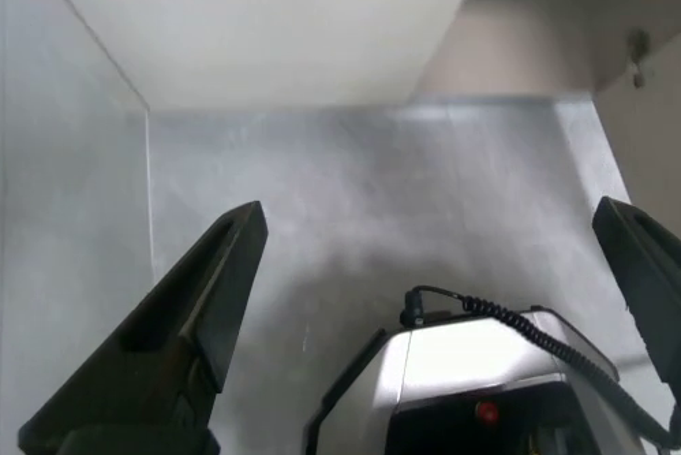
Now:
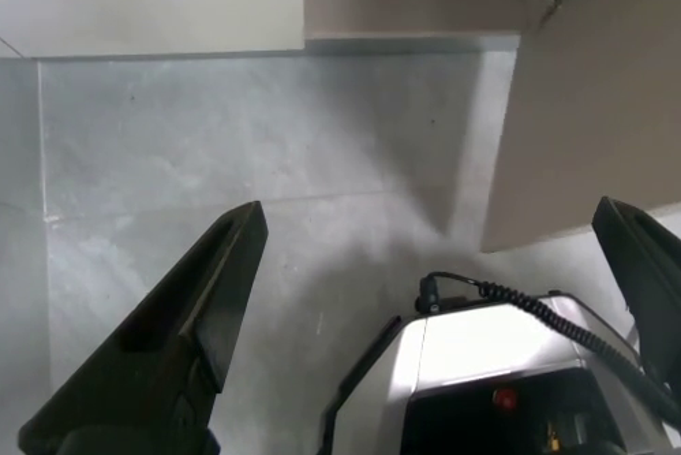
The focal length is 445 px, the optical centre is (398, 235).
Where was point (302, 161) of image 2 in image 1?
[390, 207]
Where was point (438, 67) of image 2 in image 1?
[512, 117]
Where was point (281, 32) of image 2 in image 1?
[392, 90]
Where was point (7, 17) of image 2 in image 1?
[156, 79]
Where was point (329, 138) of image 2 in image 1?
[415, 184]
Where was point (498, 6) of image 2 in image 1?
[579, 66]
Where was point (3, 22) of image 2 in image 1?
[149, 83]
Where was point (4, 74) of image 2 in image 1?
[127, 125]
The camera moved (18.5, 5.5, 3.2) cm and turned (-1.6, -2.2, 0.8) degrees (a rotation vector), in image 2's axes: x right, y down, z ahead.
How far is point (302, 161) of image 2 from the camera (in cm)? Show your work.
Match in image 1: (390, 207)
Lens distortion: small
Corrected for the turn = (390, 207) rotated by (1.6, 2.2, -0.8) degrees = (407, 194)
Shift in x = 407 - 302 = 105 px
Pixels from centre = 407 - 398 = 9 px
Depth = (focal length * move right - pixels from centre * move ahead) / shift = (445 * 18.5 - 9 * 3.2) / 105 = (8232.5 - 28.8) / 105 = 8203.7 / 105 = 78.1 cm
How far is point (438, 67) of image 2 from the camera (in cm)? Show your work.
Match in image 1: (512, 117)
Lens distortion: small
Corrected for the turn = (512, 117) rotated by (1.6, 2.2, -0.8) degrees = (530, 101)
Shift in x = 530 - 438 = 92 px
Pixels from centre = 530 - 398 = 132 px
Depth = (focal length * move right - pixels from centre * move ahead) / shift = (445 * 18.5 - 132 * 3.2) / 92 = (8232.5 - 422.4) / 92 = 7810.1 / 92 = 84.9 cm
